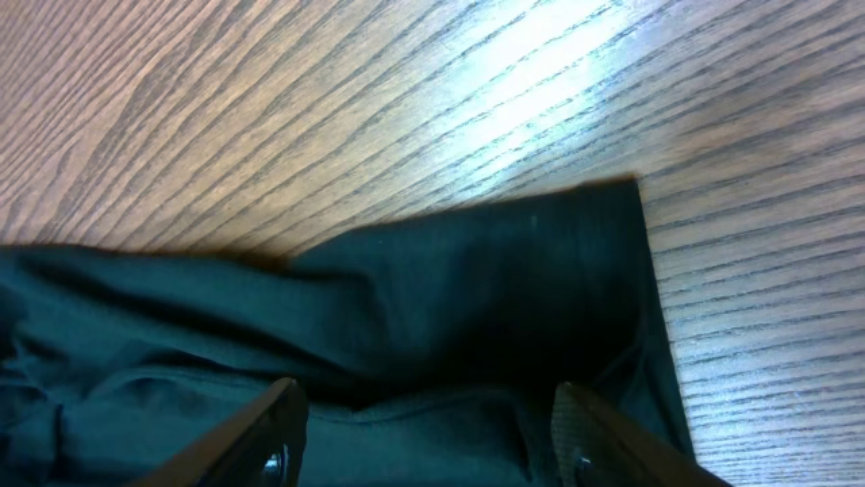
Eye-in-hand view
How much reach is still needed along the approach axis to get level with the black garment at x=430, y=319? 79 millimeters
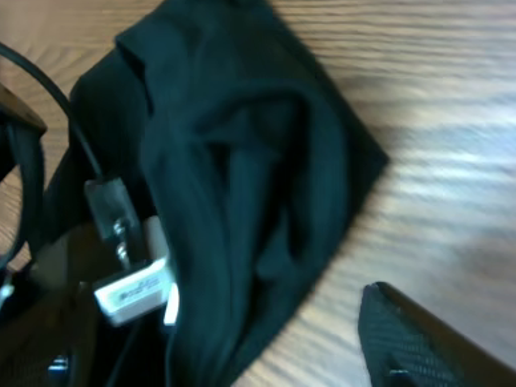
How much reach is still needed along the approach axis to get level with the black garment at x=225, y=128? 112 millimeters
